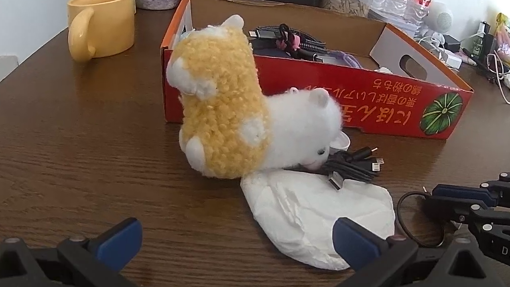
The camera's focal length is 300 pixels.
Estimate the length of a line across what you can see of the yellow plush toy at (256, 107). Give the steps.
True size ≈ 10.9 cm
Endpoints: (238, 15), (269, 170)
Apparent size = √((269 - 238)² + (170 - 15)²) = 158 px
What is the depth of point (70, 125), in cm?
24.8
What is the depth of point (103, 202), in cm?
19.0
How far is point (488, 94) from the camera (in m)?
0.48
